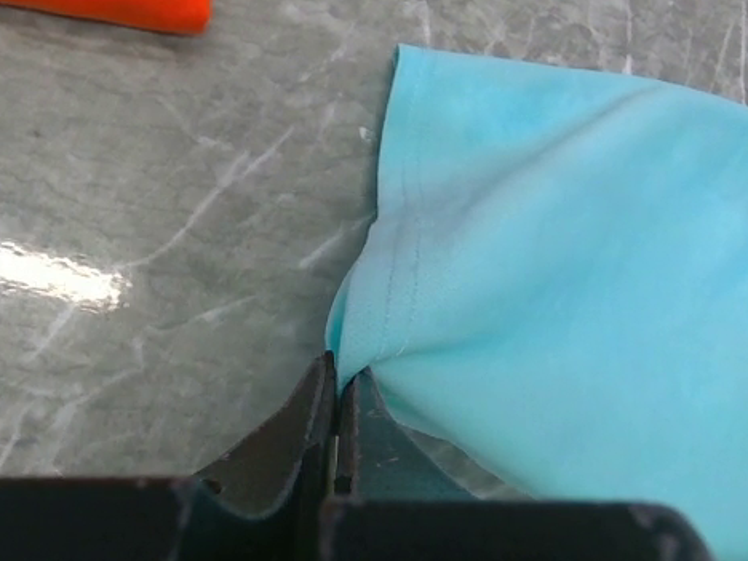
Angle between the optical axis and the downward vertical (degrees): 26
